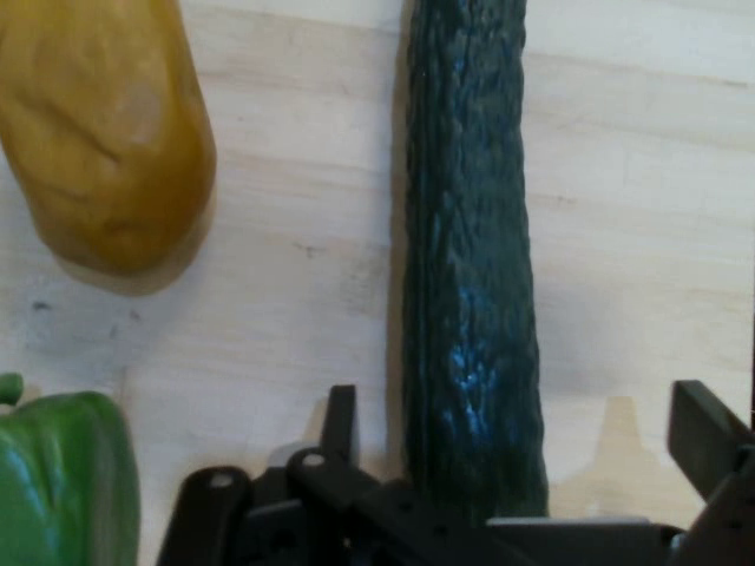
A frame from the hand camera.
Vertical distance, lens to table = 22 cm
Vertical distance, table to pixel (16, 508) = 6 cm
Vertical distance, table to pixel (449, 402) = 4 cm
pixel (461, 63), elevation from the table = 3 cm
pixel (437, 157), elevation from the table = 3 cm
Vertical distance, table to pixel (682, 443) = 6 cm
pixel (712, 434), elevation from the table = 8 cm
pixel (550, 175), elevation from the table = 0 cm
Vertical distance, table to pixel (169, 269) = 0 cm
